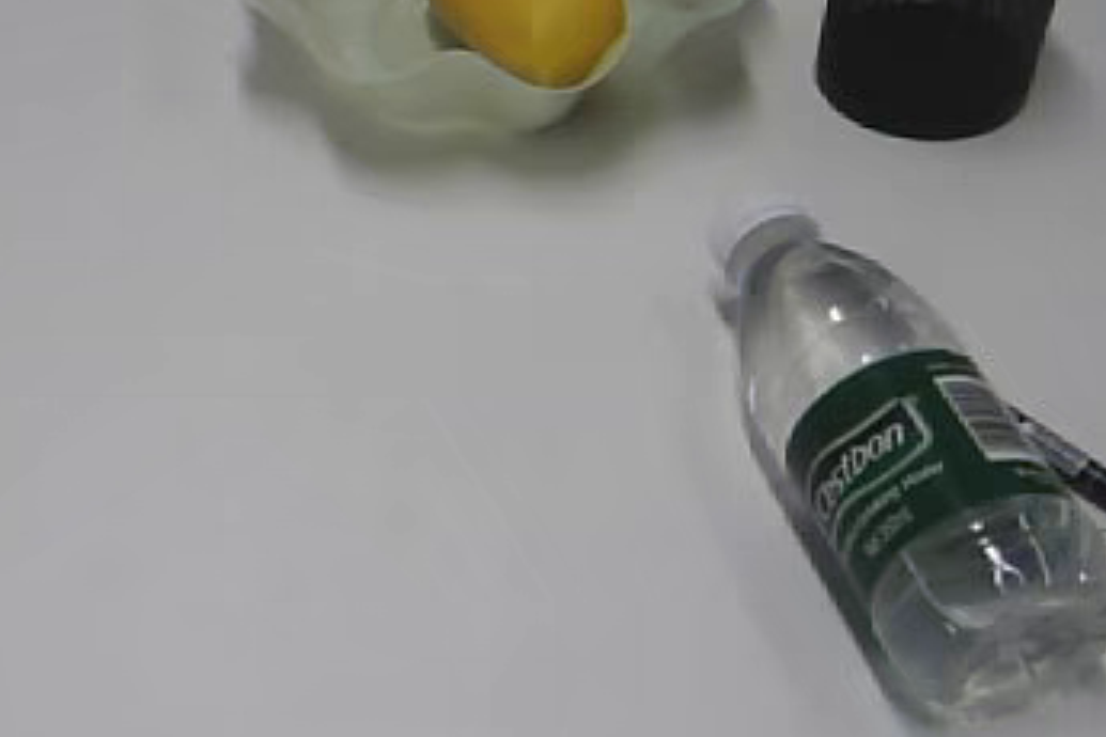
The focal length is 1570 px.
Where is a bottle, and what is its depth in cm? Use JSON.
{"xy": [982, 568], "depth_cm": 38.1}
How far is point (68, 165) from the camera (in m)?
0.573
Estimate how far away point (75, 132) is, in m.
0.586
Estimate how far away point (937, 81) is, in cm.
55.4
